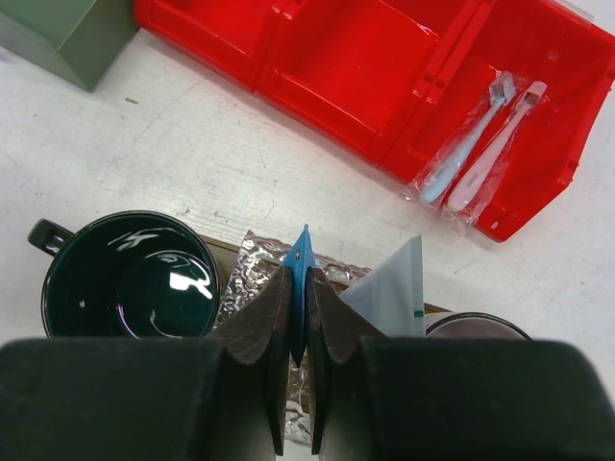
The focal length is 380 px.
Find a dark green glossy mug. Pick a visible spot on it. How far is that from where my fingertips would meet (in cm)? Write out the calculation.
Where the fingertips would meet: at (298, 277), depth ≈ 14.9 cm
Dark green glossy mug: at (135, 276), depth ≈ 26.8 cm
Forward = object depth - fingertip depth = 26.8 - 14.9 = 11.9 cm
Right of the fingertips ≈ -11.8 cm
Down from the fingertips ≈ 1.5 cm
Distance = √(forward² + right² + down²) = √(11.9² + (-11.8)² + 1.5²) = 16.8 cm
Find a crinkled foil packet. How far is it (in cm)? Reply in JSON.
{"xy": [261, 254], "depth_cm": 20.6}
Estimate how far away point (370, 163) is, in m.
0.316
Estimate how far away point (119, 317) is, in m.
0.258
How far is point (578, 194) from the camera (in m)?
0.353
